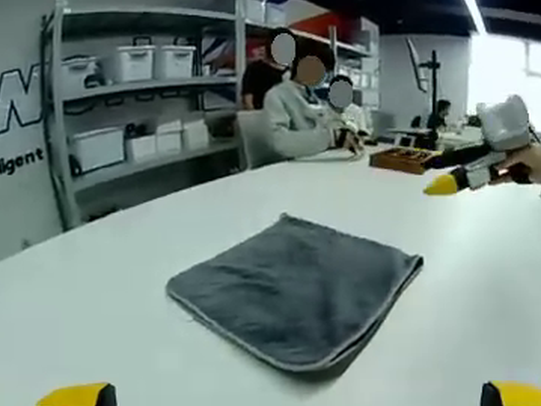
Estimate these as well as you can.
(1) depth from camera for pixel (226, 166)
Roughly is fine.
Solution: About 343 cm from the camera.
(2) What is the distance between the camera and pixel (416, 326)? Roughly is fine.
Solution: Close to 38 cm.
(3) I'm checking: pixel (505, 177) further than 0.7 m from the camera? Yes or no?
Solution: No.
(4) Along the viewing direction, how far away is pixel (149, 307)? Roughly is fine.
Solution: Somewhere near 46 cm.
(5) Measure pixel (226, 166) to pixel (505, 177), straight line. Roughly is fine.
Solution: I get 317 cm.
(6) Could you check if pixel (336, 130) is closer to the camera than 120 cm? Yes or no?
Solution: No.
